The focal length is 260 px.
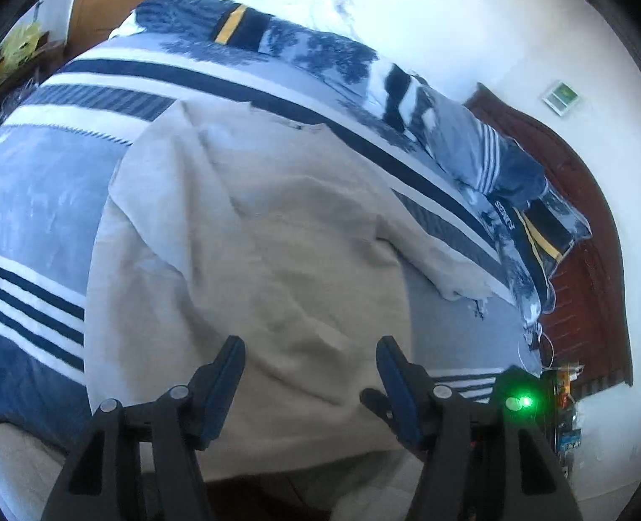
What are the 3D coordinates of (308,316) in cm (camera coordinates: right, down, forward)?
(-1.5, 6.7, 31.0)

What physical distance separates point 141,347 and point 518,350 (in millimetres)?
970

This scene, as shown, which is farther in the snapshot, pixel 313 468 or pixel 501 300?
pixel 501 300

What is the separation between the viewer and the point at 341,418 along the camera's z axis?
0.268 meters

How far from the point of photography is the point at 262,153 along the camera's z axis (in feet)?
1.304

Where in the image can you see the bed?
(34, 202)

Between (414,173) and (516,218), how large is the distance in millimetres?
551

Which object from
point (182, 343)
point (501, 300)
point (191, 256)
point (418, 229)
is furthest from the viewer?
point (501, 300)

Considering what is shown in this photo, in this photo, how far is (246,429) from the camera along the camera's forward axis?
0.216m

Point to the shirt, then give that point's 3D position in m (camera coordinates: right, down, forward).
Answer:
(273,252), at (-0.058, -0.010, 0.323)

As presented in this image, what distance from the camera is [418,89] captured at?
2.514 ft

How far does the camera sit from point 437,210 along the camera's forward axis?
67.7 centimetres

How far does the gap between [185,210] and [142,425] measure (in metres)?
0.274

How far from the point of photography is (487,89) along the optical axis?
4.775 feet

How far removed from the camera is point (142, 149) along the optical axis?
0.283m

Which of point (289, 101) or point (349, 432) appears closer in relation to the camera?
point (349, 432)

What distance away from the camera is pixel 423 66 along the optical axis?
1442mm

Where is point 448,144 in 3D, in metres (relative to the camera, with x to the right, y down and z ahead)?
(0.458, -0.419, 0.778)

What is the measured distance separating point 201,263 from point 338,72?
835 mm
